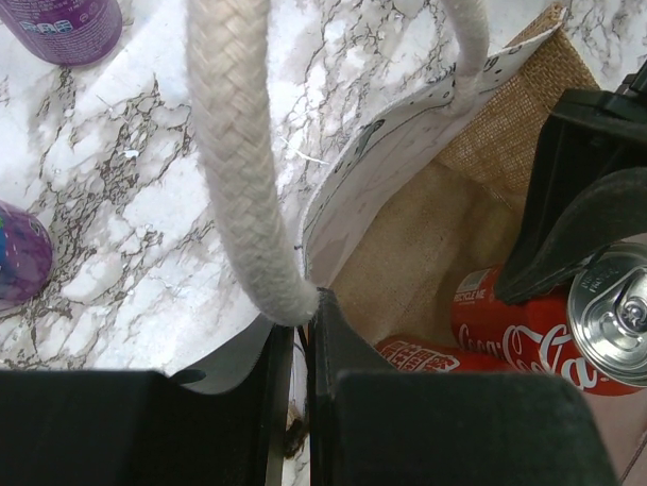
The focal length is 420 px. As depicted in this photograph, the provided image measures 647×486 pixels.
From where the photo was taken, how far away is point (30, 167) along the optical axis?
0.860 feet

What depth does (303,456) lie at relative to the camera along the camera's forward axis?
27.2 centimetres

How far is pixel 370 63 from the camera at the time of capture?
31.6cm

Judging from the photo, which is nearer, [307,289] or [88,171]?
[307,289]

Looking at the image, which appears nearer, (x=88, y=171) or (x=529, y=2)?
(x=88, y=171)

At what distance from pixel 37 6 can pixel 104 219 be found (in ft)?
0.391

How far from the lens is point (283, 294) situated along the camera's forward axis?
7.3cm

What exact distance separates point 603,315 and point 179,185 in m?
0.246

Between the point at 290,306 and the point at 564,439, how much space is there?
54 millimetres

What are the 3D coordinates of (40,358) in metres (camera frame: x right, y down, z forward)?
(-0.172, 0.070, 0.250)

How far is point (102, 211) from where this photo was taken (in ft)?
0.876

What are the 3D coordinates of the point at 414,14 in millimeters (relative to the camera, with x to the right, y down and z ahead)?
(72, -181, 329)

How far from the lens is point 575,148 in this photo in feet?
0.462

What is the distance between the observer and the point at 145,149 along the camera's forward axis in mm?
277

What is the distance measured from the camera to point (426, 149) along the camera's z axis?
216 mm

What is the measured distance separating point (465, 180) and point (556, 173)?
17.1 centimetres

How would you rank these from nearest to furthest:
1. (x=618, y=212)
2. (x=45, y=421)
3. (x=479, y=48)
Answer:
1. (x=45, y=421)
2. (x=618, y=212)
3. (x=479, y=48)

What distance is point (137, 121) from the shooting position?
0.913 ft

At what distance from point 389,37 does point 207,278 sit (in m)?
0.227

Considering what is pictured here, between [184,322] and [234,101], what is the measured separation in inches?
9.42

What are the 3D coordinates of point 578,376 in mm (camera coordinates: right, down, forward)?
(99, 52, 160)

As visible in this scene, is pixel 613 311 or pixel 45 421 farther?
pixel 613 311

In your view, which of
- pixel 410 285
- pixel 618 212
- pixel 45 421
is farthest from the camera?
pixel 410 285
